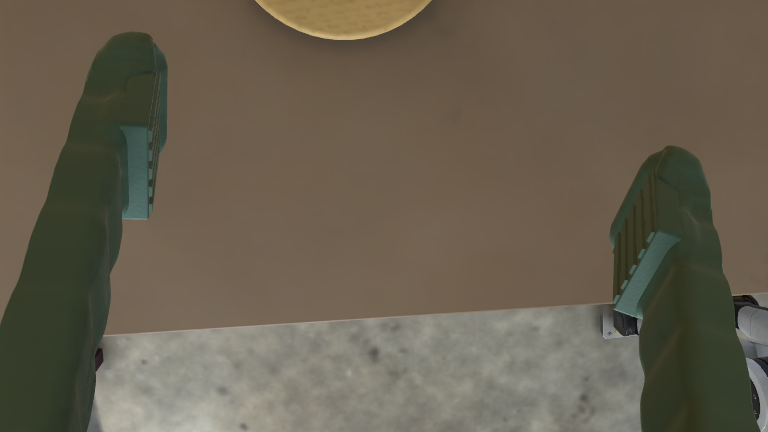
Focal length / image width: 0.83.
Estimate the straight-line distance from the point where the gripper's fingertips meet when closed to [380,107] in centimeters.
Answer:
13.3

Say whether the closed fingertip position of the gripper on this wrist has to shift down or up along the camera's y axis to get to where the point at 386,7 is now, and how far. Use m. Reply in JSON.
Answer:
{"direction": "up", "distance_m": 0.066}

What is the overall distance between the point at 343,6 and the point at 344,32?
0.010 metres

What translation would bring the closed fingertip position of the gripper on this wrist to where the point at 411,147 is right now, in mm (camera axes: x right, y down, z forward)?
(8, -13, 136)

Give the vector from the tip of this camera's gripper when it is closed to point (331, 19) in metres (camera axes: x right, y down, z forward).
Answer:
(-0.027, -0.061, 0.091)

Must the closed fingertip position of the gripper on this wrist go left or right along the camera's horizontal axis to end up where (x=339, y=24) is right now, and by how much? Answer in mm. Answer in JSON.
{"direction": "left", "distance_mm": 24}

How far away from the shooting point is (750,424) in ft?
0.329

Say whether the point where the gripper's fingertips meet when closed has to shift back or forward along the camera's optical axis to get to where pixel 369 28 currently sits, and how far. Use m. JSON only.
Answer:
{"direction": "forward", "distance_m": 0.093}

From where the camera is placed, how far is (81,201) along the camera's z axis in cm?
11.2

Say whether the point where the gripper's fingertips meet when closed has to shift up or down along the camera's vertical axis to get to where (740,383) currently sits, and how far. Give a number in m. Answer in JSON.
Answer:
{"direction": "down", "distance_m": 0.048}

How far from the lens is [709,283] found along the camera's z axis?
0.425 feet

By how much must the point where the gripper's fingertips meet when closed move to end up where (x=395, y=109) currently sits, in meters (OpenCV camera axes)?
(0.000, -0.030, 0.129)

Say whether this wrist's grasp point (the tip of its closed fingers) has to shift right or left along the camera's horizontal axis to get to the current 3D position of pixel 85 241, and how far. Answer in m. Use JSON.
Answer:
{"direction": "left", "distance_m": 0.053}

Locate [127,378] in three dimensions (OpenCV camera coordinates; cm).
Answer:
(-54.6, 34.6, 137.2)

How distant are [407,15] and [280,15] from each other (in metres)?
0.052

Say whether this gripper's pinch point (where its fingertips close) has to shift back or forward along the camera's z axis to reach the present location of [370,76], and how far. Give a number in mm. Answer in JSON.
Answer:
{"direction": "forward", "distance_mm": 124}

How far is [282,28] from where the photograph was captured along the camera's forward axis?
29.2 cm

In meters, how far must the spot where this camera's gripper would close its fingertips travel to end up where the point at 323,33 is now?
0.113

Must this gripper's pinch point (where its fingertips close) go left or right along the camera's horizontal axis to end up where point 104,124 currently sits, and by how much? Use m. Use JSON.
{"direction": "left", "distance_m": 0.062}

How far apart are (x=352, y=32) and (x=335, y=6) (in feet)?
0.041
